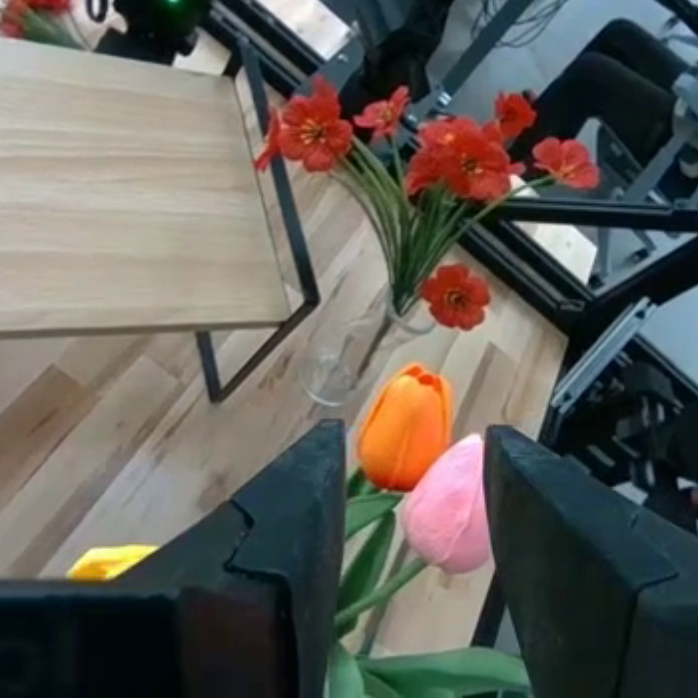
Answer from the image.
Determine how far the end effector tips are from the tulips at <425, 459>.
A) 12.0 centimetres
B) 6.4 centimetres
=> A
